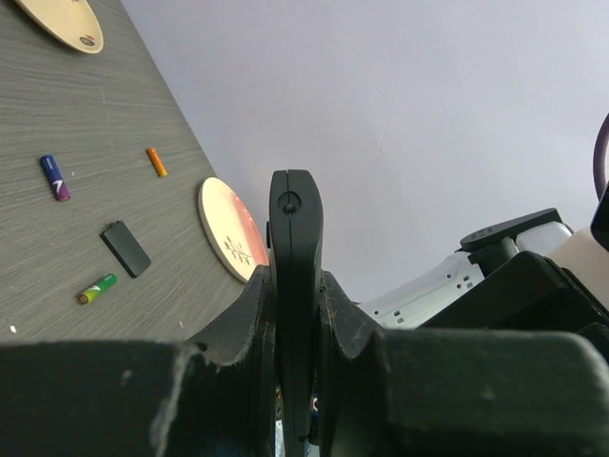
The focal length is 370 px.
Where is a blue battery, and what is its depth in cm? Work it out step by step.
Location: (48, 161)
Edges: (44, 155), (64, 200)
Size in the image = √((64 - 44)² + (200 - 155)²) = 49 px
Actual size ≈ 4.5 cm
Depth = focal length × actual size / size in the image = 370 × 4.5 / 49 = 34.0 cm
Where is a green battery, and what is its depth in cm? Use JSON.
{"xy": [98, 289], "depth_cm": 31.9}
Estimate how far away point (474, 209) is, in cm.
76.4
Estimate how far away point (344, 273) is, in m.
0.822
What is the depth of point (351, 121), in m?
0.737
